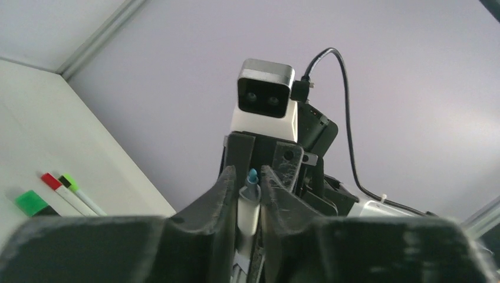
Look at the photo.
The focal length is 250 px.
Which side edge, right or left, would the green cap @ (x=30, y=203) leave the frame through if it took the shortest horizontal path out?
Left
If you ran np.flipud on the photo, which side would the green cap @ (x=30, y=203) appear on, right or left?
Left
